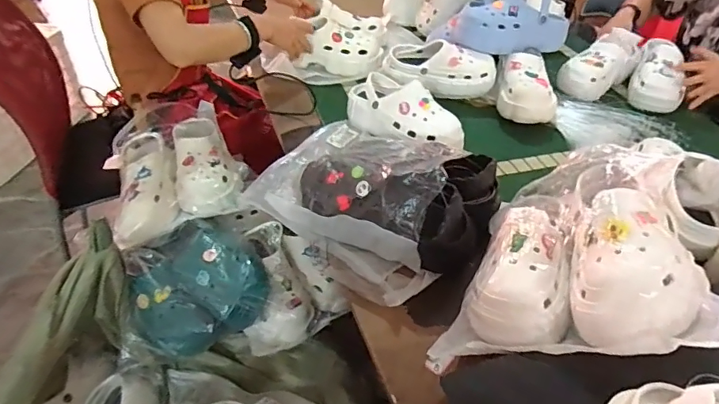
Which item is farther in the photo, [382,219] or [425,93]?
[425,93]

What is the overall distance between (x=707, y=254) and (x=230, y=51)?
0.902 meters

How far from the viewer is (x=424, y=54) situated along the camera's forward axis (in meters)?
1.064

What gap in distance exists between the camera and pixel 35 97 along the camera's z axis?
1.163m

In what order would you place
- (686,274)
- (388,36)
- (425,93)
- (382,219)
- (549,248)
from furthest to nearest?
(388,36), (425,93), (382,219), (549,248), (686,274)

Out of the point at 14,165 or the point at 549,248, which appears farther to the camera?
the point at 14,165

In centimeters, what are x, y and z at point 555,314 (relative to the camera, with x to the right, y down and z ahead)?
(21.7, 12.4, 52.1)

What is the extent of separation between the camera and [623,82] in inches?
46.63

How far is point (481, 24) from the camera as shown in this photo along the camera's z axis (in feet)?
3.399

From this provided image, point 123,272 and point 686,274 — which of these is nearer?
point 686,274

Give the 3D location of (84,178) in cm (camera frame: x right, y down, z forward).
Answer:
(-67.3, -5.7, 115.1)

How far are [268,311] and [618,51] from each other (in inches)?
37.47

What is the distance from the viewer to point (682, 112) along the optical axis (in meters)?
1.063

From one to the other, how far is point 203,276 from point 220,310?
0.244 ft

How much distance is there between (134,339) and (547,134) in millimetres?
905

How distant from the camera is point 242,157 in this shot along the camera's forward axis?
1269 mm

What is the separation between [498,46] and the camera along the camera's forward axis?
3.453ft

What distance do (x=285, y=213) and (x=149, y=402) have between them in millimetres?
436

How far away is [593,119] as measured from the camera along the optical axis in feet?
3.323

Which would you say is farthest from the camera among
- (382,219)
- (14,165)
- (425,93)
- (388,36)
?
(14,165)

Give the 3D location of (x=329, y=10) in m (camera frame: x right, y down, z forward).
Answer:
(-0.074, -0.479, 1.180)

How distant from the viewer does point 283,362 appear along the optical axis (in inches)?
36.25

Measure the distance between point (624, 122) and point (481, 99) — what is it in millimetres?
298
